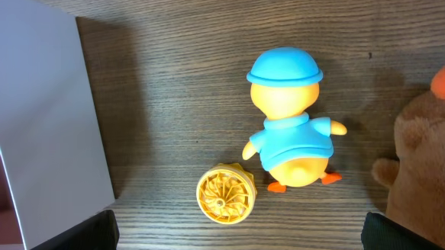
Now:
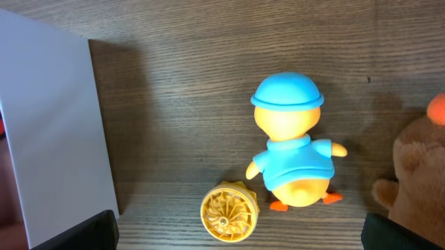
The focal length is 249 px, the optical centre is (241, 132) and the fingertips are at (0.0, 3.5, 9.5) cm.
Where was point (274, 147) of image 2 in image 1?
[271, 126]
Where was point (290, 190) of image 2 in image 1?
[287, 170]
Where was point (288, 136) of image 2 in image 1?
[285, 113]
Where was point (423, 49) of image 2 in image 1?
[428, 21]
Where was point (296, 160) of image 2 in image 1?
[294, 138]
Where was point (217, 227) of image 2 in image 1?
[214, 209]
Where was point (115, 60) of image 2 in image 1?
[105, 39]
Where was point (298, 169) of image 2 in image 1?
[296, 148]
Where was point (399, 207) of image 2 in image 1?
[400, 186]
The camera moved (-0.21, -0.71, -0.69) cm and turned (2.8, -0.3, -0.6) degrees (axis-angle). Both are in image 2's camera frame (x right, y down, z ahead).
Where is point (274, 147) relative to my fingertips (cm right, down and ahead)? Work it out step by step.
Same point in image 1: (271, 126)
Lens distortion: small
Without the rotation = (271, 126) rotated by (-2.8, 0.3, 0.6) degrees = (272, 138)
Disparity in y = 138 - 147 = -9 px, too small to triangulate
Depth by eye ≈ 19.1 cm
Right of the camera = (x - centre x) * depth / focal length = (274 - 241) * 19.1 / 249 = 2.5 cm
Down from the camera = (y - centre y) * depth / focal length = (147 - 132) * 19.1 / 249 = 1.2 cm
From the fingertips = (right, down, depth) - fingertips = (2.5, 1.2, 19.1) - (0.0, 3.5, 9.5) = (2.5, -2.3, 9.6) cm
Between the fingers? no
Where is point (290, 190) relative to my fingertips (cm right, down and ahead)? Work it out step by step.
Same point in image 1: (287, 170)
Lens distortion: small
Without the rotation = (287, 170) rotated by (-2.8, 0.3, 0.6) degrees = (288, 183)
Disparity in y = 183 - 190 = -7 px, too small to triangulate
Depth by eye ≈ 17.7 cm
Right of the camera = (x - centre x) * depth / focal length = (290 - 241) * 17.7 / 249 = 3.5 cm
Down from the camera = (y - centre y) * depth / focal length = (190 - 132) * 17.7 / 249 = 4.1 cm
From the fingertips = (right, down, depth) - fingertips = (3.5, 4.1, 17.7) - (0.0, 3.5, 9.5) = (3.5, 0.6, 8.2) cm
Between the fingers? no
